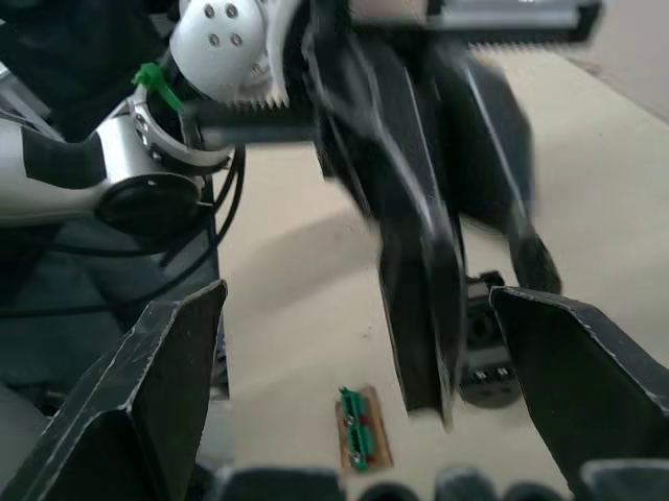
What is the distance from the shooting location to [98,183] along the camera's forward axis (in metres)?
0.249

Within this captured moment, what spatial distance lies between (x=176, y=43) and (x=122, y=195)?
0.328 ft

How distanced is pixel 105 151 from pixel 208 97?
80mm

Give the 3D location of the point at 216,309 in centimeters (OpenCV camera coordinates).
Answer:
(-2.9, 1.4, 9.9)

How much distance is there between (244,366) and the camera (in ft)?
1.067

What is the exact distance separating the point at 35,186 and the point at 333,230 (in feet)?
0.729

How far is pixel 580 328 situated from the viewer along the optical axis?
0.234ft

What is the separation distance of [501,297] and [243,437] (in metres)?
0.251

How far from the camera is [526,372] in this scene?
0.089 m

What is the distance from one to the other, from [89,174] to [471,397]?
0.256 m

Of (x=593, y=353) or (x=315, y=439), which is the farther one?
(x=315, y=439)

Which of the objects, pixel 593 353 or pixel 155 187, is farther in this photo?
pixel 155 187

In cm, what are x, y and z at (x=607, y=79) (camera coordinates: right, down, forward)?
(24.0, -15.3, 36.5)

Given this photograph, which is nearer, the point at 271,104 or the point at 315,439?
the point at 271,104

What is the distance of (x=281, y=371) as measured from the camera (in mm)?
310

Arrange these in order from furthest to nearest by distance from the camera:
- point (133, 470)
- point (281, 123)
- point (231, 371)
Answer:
point (231, 371) > point (281, 123) > point (133, 470)

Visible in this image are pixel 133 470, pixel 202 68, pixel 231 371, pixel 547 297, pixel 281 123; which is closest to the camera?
pixel 133 470

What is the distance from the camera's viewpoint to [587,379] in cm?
7.0

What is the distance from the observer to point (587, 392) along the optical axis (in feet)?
0.230

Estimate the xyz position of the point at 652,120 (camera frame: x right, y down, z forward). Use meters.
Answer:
(0.247, -0.104, 0.323)

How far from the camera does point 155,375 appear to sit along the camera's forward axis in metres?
0.065

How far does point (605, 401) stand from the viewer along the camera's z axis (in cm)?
6.6
